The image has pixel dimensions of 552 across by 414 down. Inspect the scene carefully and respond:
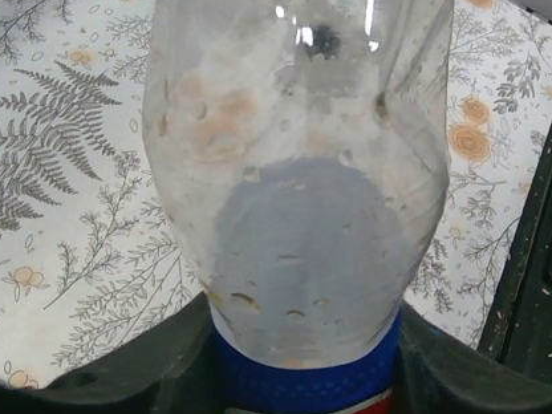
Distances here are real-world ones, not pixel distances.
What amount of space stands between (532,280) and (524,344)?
0.177 ft

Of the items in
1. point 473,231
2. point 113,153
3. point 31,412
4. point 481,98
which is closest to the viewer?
point 31,412

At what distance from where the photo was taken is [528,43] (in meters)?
0.537

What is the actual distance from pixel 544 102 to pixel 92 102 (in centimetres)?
40.9

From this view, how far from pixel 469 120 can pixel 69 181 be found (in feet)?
1.088

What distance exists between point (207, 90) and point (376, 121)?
22 mm

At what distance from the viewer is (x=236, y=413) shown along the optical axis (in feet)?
0.306

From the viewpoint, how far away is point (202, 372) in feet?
0.294

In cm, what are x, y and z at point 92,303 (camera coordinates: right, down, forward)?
(-10.8, 5.7, 31.2)

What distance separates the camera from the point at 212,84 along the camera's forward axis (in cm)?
6.8

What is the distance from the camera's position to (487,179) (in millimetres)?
426

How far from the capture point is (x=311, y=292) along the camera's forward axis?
0.071 metres

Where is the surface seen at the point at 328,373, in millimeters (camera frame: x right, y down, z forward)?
(8, 26, 80)

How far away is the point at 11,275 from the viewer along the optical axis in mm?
311

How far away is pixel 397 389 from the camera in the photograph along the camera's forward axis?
0.086 meters

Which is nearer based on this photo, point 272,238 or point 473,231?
point 272,238

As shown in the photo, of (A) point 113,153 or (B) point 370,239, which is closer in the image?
(B) point 370,239

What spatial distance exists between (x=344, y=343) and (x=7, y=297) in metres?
0.281

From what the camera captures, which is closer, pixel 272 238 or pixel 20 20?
pixel 272 238

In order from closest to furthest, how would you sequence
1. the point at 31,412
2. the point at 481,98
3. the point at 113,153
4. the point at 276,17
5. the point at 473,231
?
the point at 31,412
the point at 276,17
the point at 113,153
the point at 473,231
the point at 481,98

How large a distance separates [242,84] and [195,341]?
0.166ft

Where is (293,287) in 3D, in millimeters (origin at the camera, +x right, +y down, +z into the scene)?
(3, 11, 71)

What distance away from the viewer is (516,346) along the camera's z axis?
356 mm
